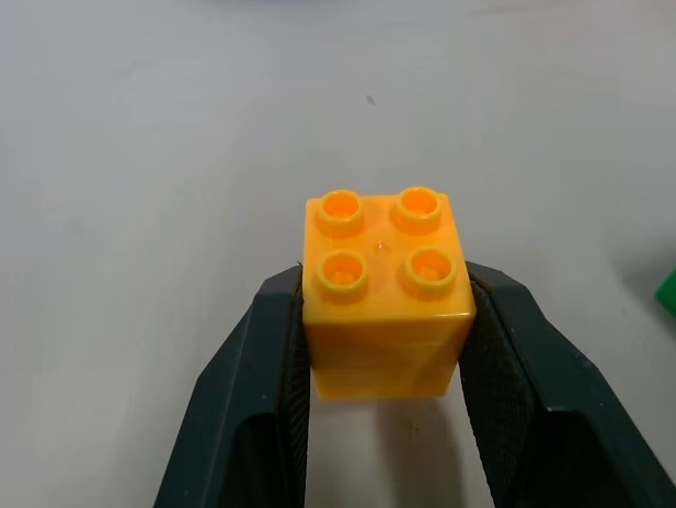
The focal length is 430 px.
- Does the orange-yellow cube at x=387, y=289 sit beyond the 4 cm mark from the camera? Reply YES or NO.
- YES
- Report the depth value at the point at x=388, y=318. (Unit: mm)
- About 77 mm
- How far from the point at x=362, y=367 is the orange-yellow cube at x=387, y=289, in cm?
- About 2.0 cm
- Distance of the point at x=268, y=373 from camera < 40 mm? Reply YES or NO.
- NO
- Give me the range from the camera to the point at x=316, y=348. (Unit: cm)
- About 8.4 cm
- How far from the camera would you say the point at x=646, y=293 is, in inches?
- About 4.8 in
